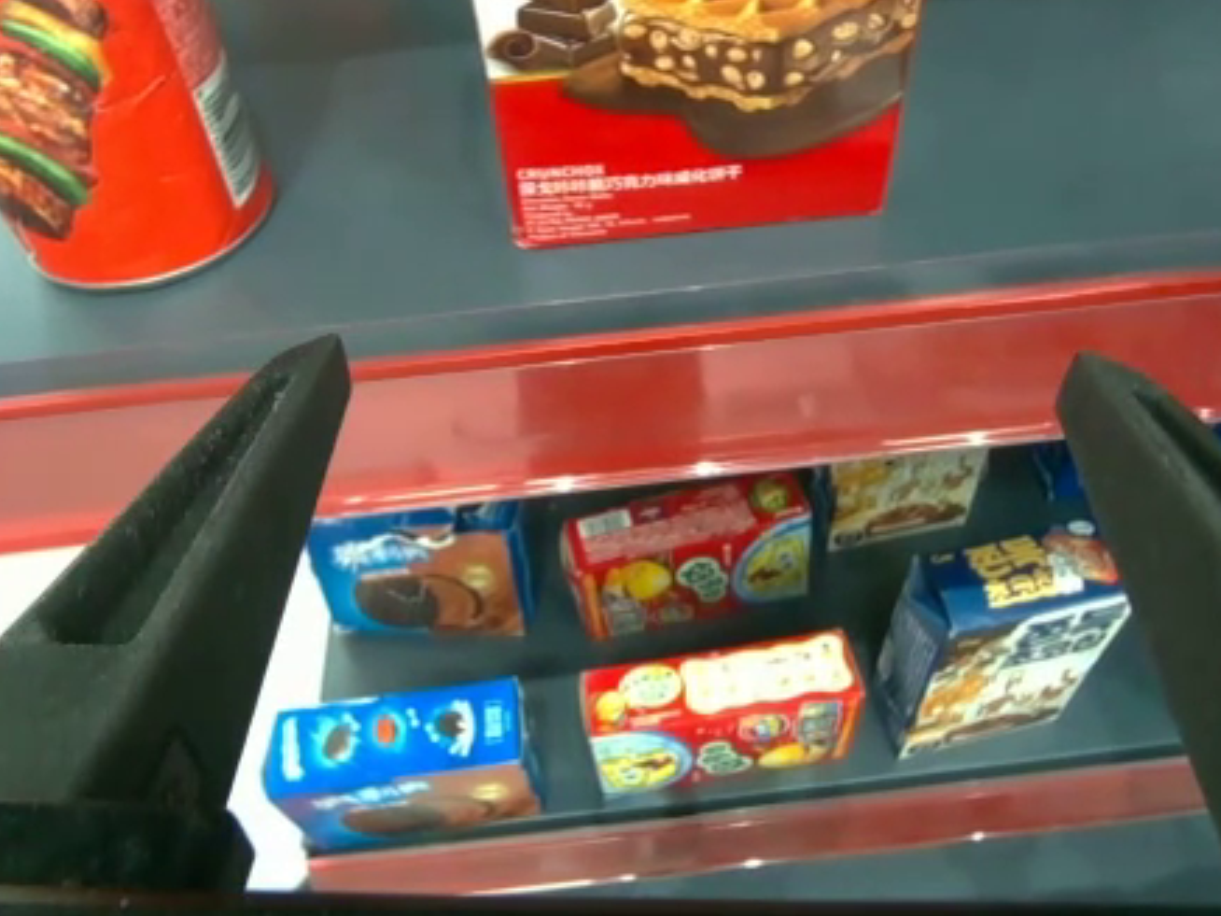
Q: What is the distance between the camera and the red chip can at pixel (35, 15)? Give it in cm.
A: ~18.1 cm
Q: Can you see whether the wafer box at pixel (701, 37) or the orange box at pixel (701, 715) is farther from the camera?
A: The orange box
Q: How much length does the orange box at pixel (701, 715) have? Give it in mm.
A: ~140 mm
